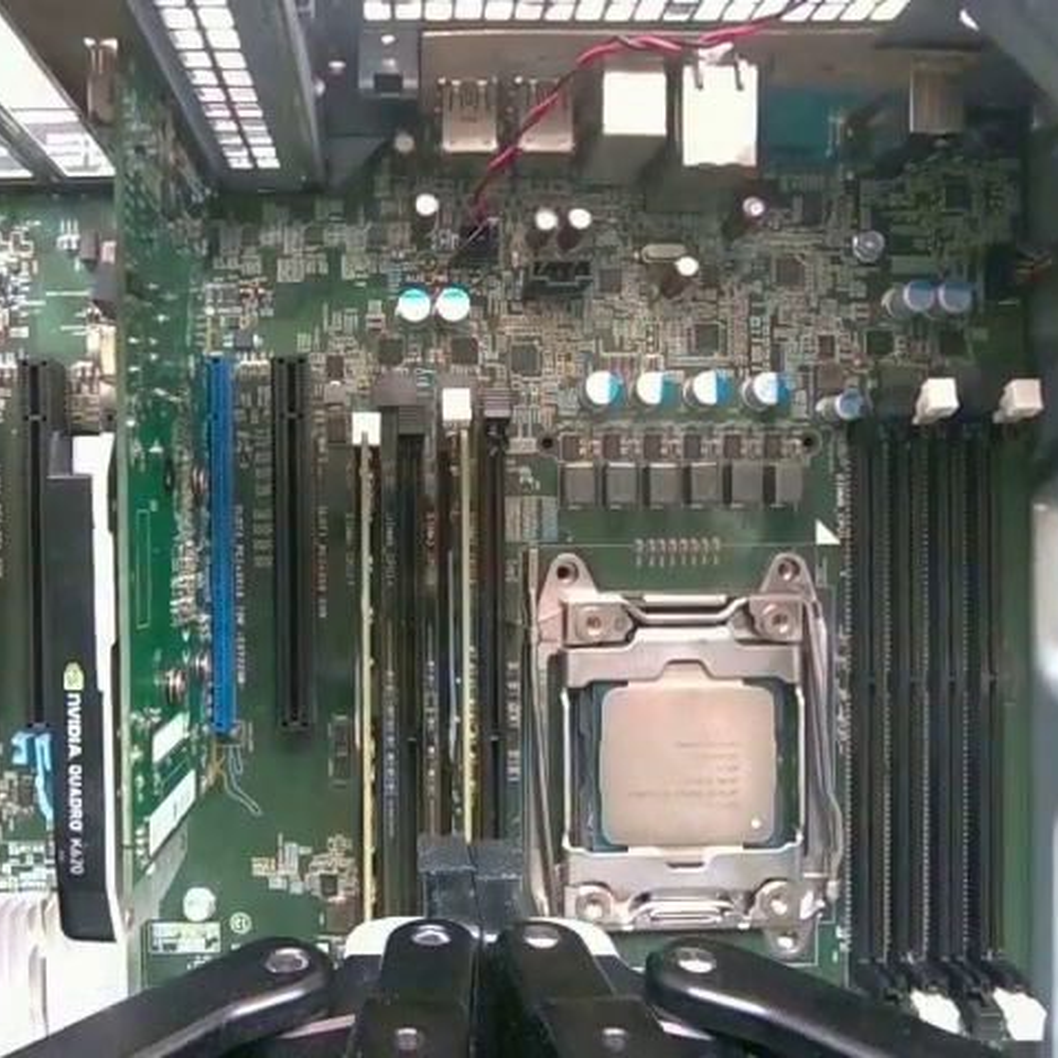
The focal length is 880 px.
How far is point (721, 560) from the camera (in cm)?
21.9
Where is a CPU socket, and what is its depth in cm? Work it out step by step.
Pixel: (677, 710)
Edge pixels: (532, 756), (829, 756)
Size in pixels = 829 - 532 = 297 px
Real size ≈ 7.5 cm
Distance = focal length · real size / size in pixels = 880 · 7.5 / 297 = 22.2 cm
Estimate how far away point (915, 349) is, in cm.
22.0
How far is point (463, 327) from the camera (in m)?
0.218
